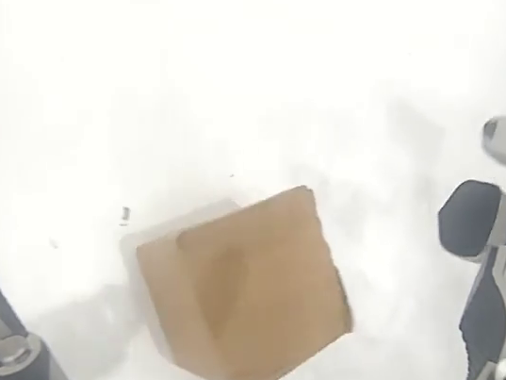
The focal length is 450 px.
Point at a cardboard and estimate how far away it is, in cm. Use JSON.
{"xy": [248, 297], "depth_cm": 21.3}
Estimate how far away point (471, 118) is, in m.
0.458
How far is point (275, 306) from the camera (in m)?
0.220
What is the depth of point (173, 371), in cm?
27.9
